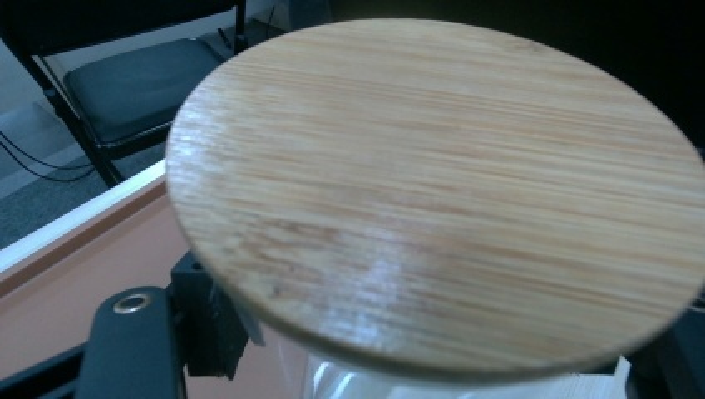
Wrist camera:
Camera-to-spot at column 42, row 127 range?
Somewhere near 1439 mm.
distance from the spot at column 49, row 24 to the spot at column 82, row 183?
Roughly 782 mm.
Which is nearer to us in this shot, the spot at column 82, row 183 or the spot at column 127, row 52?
Pretty sure it's the spot at column 127, row 52.
